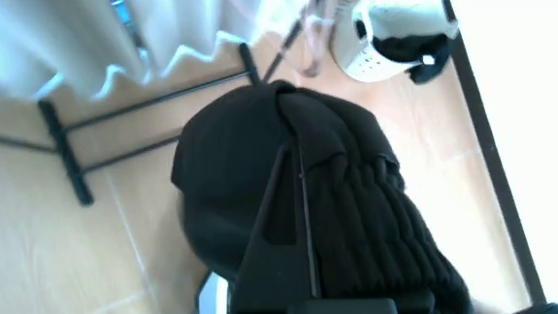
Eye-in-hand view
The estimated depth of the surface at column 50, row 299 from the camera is 112 centimetres.
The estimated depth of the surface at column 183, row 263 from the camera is 124 centimetres.
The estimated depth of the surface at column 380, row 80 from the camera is 150 centimetres.
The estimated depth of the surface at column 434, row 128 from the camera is 155 centimetres.
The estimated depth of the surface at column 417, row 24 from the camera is 135 centimetres.
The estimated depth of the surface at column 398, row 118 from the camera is 150 centimetres.
